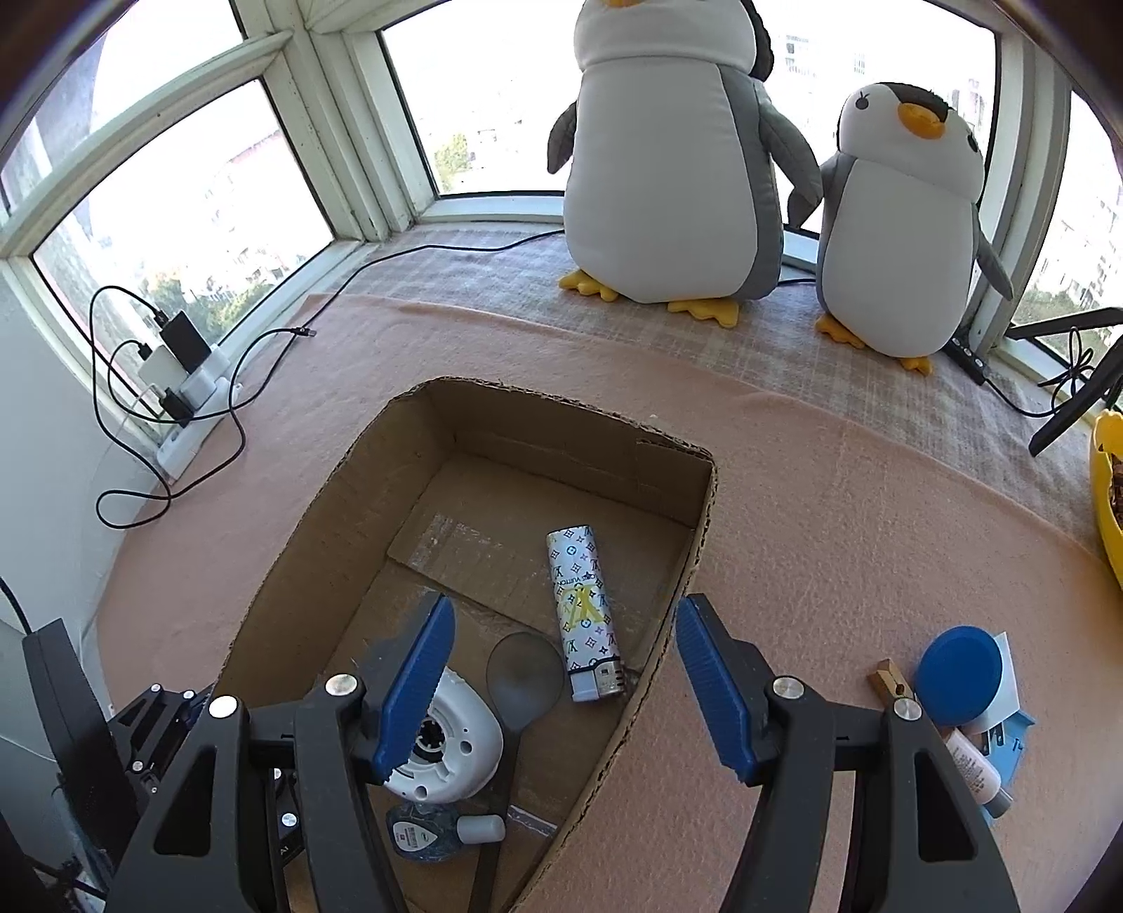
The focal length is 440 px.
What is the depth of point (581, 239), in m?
0.300
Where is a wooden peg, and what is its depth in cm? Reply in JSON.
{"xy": [892, 682], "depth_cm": 14.4}
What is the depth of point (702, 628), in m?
0.093
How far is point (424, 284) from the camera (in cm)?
40.1
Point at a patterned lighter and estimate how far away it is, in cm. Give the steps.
Location: (583, 612)
Edge pixels: (557, 619), (609, 608)
Size in the image = sqrt((609 - 557)^2 + (619 - 608)^2) = 53 px
Physical size ≈ 2.3 cm
Depth = focal length * physical size / size in the image = 440 * 2.3 / 53 = 19.1 cm
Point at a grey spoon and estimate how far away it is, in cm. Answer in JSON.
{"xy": [525, 675], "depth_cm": 18.8}
